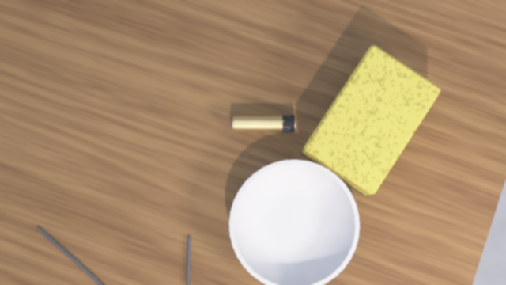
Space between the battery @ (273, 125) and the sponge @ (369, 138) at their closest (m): 0.013
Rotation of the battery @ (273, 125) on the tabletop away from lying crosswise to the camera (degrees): 0
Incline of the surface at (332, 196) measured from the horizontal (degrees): 44
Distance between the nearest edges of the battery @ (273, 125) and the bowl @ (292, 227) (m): 0.028
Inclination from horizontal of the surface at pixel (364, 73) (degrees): 0
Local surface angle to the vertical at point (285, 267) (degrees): 52
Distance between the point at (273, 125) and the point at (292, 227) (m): 0.084
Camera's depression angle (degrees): 85
